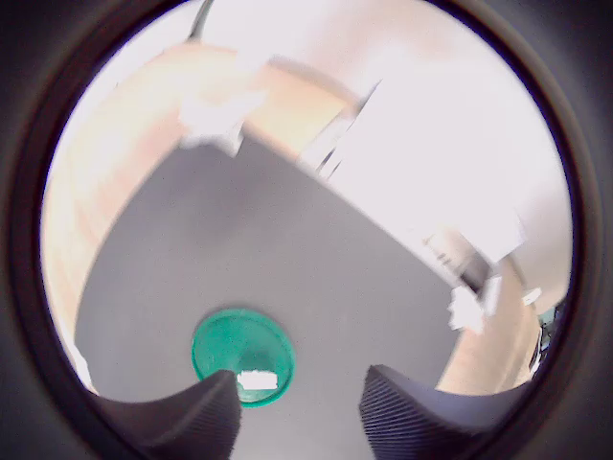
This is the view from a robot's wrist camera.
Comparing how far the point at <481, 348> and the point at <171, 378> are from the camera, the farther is the point at <481, 348>.
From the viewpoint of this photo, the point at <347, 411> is 0.196 meters away.
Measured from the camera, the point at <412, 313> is 0.248 meters away.
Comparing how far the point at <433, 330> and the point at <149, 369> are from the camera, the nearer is the point at <149, 369>.
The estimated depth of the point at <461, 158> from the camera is 0.260 meters.
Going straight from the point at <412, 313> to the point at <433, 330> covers 0.039 meters.
